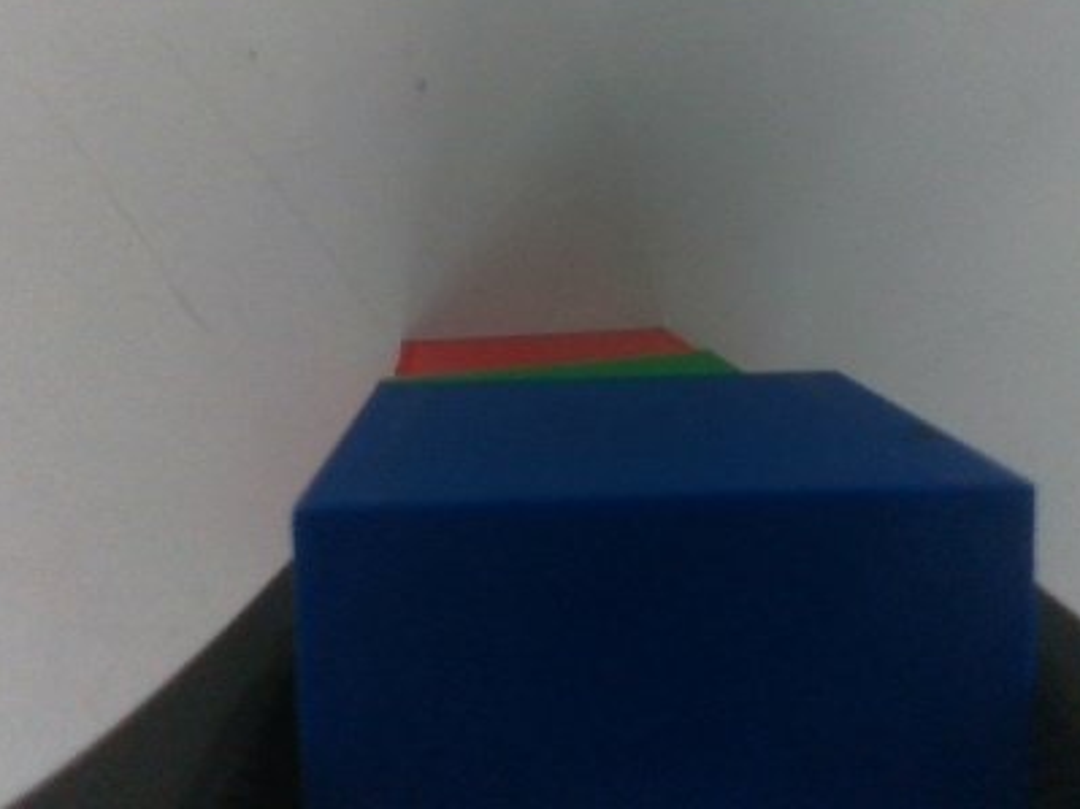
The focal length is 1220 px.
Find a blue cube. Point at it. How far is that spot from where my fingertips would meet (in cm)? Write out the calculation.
Where the fingertips would meet: pixel (635, 642), depth: about 11.9 cm
Blue cube: pixel (664, 588), depth: about 8.6 cm
Ahead = object depth - fingertip depth = 8.6 - 11.9 = -3.3 cm
Right of the fingertips: about 0.1 cm
Down from the fingertips: about -1.2 cm
Total distance = sqrt(ahead^2 + right^2 + down^2) = sqrt((-3.3)^2 + 0.1^2 + (-1.2)^2) = 3.5 cm
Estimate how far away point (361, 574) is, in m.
0.08
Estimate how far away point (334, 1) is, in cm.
21.2
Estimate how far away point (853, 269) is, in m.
0.23
